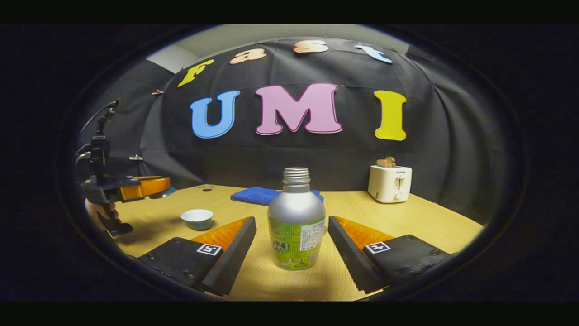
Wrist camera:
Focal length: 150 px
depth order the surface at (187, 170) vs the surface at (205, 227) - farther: surface at (187, 170)
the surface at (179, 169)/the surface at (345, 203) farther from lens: surface at (179, 169)
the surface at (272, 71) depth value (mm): 556
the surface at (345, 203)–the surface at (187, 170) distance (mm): 905
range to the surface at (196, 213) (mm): 290
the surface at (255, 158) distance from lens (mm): 664
